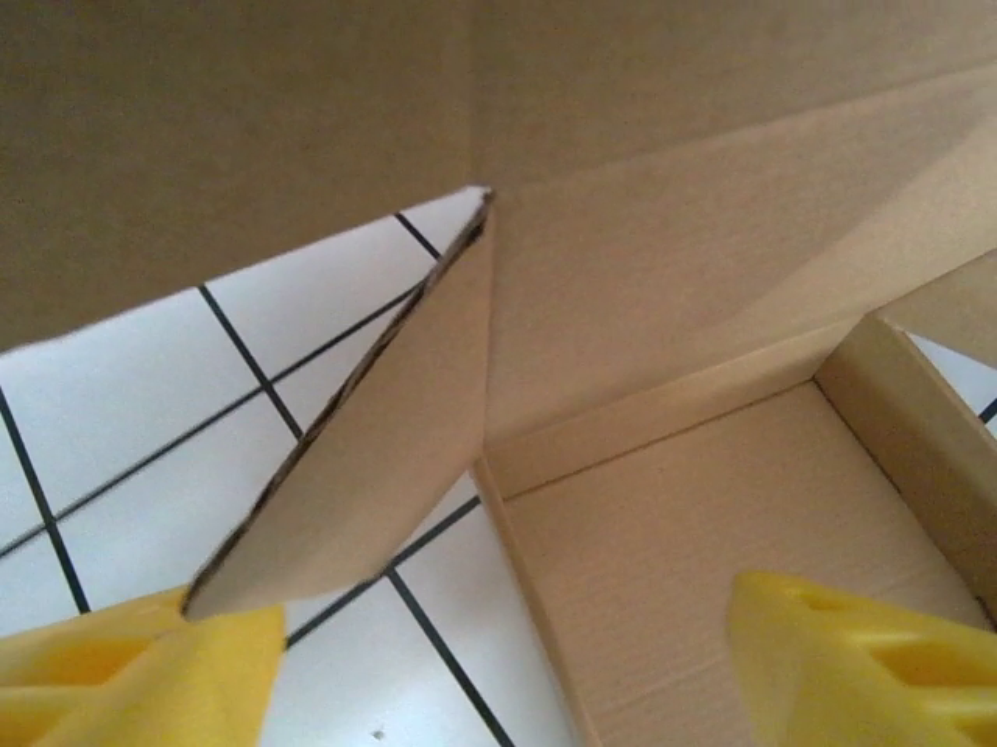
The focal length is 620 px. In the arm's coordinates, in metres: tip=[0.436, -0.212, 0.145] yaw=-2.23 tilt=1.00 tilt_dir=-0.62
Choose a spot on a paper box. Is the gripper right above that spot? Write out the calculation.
Paper box: pixel (659, 369)
Spot straight below the gripper: (524, 680)
Gap right in the picture ~ 0.041 m
Gap up in the picture ~ 0.072 m
Picture right, in the arm's axes = (cos(yaw), sin(yaw)) = (cos(-2.23), sin(-2.23)) = (-0.612, -0.790)
Picture up, in the arm's axes = (-sin(yaw), cos(yaw)) = (0.790, -0.612)
Move = gap right * picture right + gap up * picture up = 0.041 * (-0.612, -0.790) + 0.072 * (0.790, -0.612) = (0.032, -0.076) m
Goal = tip + move = (0.436, -0.212) + (0.032, -0.076) = (0.468, -0.288) m
Length of the move = sqrt(0.032**2 + (-0.076)**2) = 0.082 m
Lined up (within 0.02 m)? 0.082 >= 0.02, so no
